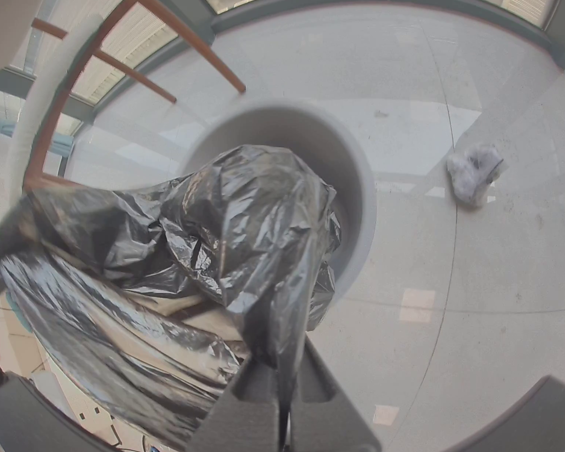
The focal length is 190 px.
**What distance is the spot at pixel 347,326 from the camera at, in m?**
Its depth is about 0.34 meters.

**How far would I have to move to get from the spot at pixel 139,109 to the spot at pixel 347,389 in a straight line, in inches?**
Around 51 inches.

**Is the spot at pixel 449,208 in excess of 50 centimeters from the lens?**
no

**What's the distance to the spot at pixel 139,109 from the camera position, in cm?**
About 71 centimeters from the camera.

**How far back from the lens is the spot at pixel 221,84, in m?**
Maybe 0.52 meters.

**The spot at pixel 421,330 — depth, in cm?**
The camera is 28 centimeters from the spot at pixel 421,330.

